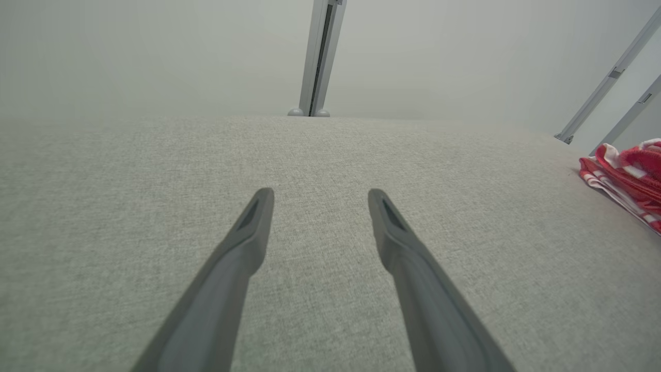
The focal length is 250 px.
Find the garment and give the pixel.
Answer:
(632, 180)

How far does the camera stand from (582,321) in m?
0.148

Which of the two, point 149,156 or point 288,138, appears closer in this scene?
point 149,156

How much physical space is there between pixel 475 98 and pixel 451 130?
525 millimetres

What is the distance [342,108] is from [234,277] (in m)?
0.625

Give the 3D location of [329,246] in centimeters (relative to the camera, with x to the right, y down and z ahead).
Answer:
(0.0, 4.2, 15.7)

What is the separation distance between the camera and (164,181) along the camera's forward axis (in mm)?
177

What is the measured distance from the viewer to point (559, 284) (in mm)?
167

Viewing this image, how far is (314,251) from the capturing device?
5.98 inches

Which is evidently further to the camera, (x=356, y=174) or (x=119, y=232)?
(x=356, y=174)

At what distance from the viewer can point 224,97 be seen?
1.779 feet

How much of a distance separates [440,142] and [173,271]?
0.306 meters

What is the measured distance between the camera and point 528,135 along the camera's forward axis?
43.4cm

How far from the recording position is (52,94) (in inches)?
17.13

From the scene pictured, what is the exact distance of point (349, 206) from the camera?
188 millimetres

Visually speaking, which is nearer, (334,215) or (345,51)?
(334,215)

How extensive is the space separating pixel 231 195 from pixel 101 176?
9.1 cm

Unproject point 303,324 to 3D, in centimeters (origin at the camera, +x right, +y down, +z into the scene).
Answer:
(-1.2, 6.9, 12.0)
